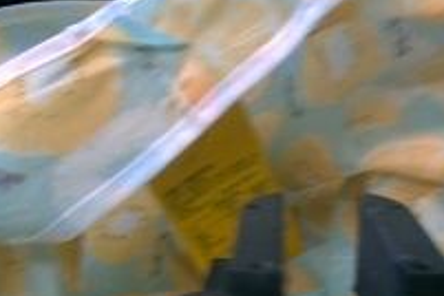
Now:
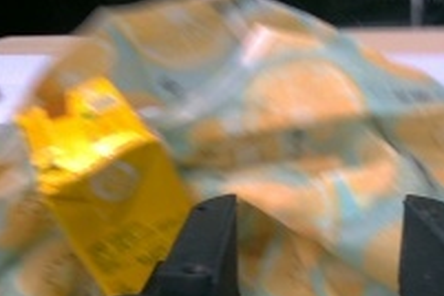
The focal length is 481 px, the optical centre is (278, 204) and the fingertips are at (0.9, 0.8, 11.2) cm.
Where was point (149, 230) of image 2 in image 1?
[225, 173]
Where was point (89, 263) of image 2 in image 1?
[163, 209]
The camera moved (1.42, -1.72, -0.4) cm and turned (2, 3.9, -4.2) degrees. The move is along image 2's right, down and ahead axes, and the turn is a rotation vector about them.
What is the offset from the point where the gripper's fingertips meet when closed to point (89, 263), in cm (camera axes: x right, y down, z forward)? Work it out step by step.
Match in image 1: (163, 209)
Lens distortion: small
With the camera's turn undone = (163, 209) rotated by (-2, -3.9, 4.2) degrees = (127, 216)
Parallax in y = 216 − 263 = -47 px
Pixels from centre = 216 − 204 = 12 px
Depth = (focal length × move down − pixels from centre × move ahead) ÷ parallax = (481 × (-1.72) − 12 × (-0.4)) ÷ (-47) = (-827.32 − (-4.8)) ÷ (-47) = -822.52 ÷ (-47) = 17.5 cm
Right of the camera = (x − centre x) × depth ÷ focal length = (89 − 278) × 17.5 ÷ 481 = -6.9 cm
Down from the camera = (y − centre y) × depth ÷ focal length = (263 − 204) × 17.5 ÷ 481 = 2.1 cm
From the fingertips = (right, down, depth) − fingertips = (-6.9, 2.1, 17.5) − (0.9, 0.8, 11.2) = (-7.8, 1.3, 6.3) cm
Is that point where the fingertips would close? no
